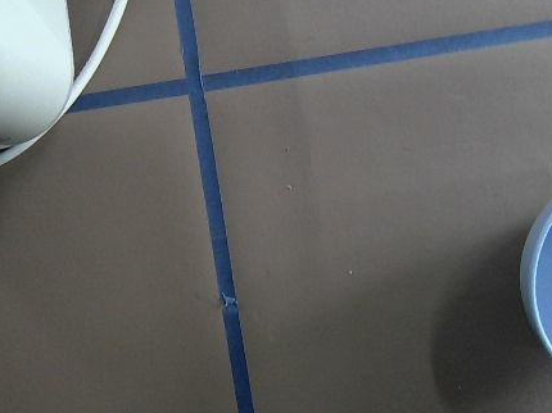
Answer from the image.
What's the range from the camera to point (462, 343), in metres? 0.373
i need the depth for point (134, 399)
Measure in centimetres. 37.0
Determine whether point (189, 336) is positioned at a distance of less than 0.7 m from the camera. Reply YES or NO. YES
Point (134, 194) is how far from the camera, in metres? 0.364
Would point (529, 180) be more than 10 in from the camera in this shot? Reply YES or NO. YES
